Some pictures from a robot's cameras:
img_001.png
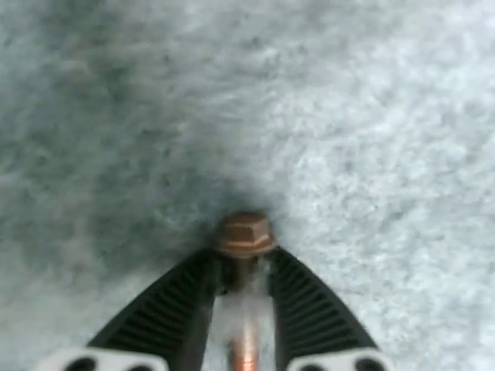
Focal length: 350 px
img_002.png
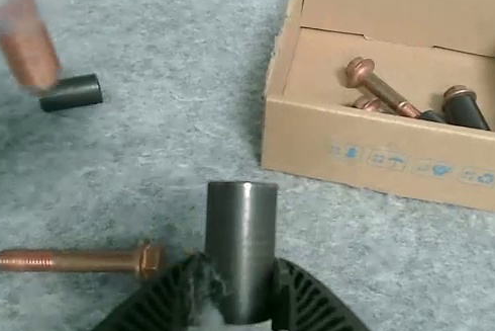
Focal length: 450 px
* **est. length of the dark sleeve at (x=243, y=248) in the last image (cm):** 3.8
